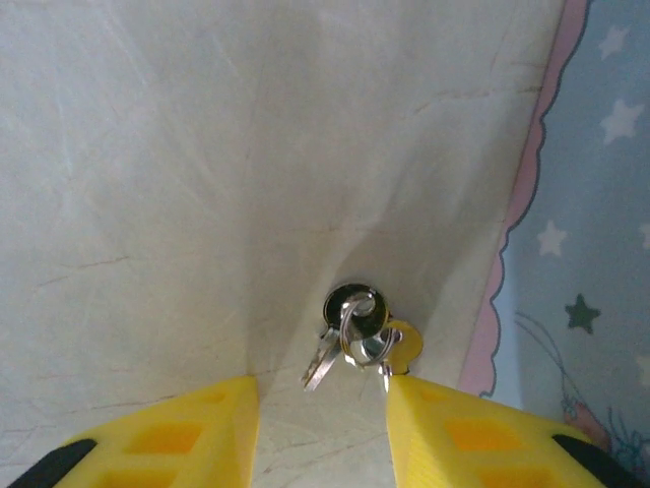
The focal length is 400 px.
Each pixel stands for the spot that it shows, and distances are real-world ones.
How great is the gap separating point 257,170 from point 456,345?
6.6 cm

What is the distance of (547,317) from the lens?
3.04 inches

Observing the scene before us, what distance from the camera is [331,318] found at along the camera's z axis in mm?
89

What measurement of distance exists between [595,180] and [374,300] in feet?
0.154

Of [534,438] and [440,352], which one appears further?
[440,352]

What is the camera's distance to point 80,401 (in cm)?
8.4

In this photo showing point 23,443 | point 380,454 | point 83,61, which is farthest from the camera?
point 380,454

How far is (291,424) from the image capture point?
0.327 feet

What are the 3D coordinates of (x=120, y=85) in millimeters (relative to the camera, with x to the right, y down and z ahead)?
(-32, -26, 64)

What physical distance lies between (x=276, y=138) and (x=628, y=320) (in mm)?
65

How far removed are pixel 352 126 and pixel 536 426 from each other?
6.1cm

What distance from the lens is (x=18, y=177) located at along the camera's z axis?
66 mm

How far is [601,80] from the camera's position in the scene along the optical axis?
0.219 feet

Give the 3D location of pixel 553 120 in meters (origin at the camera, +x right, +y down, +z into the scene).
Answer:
(0.045, -0.024, 0.077)

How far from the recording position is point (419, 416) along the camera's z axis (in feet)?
0.229

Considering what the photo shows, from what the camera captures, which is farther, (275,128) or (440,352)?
(440,352)

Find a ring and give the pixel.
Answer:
(355, 327)

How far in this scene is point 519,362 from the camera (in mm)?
85
